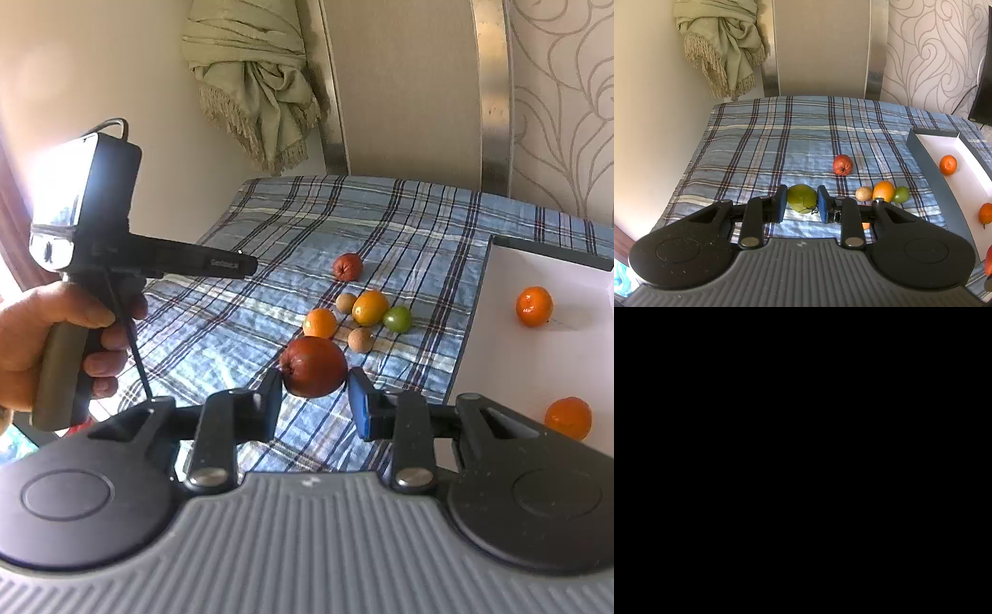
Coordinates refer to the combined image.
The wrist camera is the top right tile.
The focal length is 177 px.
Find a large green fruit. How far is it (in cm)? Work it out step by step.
Pixel: (802, 198)
Opposite edges: (802, 183), (802, 214)
Apparent size = 214 − 183 = 31 px
True size ≈ 2.5 cm
Depth = focal length × true size ÷ apparent size = 177 × 2.5 ÷ 31 = 14.3 cm
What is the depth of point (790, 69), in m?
0.521
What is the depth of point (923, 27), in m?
0.391
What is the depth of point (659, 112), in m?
0.307
